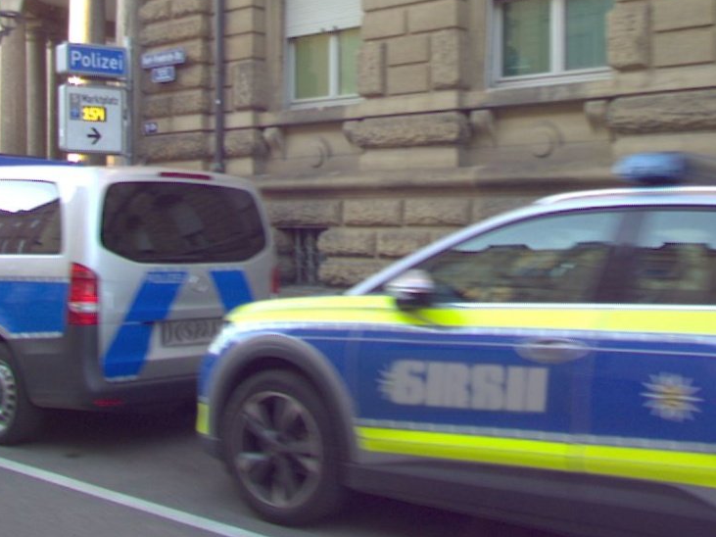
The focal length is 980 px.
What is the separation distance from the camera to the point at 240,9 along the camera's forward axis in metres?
13.9

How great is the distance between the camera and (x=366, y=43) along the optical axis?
12.5 metres

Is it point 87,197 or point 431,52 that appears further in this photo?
point 431,52

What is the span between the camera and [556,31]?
1148 centimetres

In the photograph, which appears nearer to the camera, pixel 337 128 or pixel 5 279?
pixel 5 279

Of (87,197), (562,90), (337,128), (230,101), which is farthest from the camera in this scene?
(230,101)

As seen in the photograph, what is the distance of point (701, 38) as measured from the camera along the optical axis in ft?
32.1

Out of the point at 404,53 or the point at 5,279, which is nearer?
the point at 5,279

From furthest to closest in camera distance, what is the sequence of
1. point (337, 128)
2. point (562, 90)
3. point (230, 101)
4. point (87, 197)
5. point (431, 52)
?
1. point (230, 101)
2. point (337, 128)
3. point (431, 52)
4. point (562, 90)
5. point (87, 197)

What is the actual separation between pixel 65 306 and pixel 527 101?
669 cm

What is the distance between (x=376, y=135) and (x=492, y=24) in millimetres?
1962

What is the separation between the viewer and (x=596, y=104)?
1067 cm

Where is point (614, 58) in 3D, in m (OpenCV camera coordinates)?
(2.91, -2.33, 11.03)

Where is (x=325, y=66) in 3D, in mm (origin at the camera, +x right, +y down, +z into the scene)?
(-470, -2840, 13889)

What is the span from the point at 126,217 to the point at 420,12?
6.81 metres

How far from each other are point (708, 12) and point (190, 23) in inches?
304

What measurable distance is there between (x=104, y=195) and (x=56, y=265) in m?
0.52

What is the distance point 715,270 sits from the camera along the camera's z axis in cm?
367

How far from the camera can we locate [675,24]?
9933 mm

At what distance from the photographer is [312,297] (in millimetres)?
5301

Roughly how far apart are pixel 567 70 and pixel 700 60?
196 centimetres

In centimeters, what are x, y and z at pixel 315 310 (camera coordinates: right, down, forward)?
(-20, 19, 472)

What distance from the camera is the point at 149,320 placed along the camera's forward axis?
6261 mm
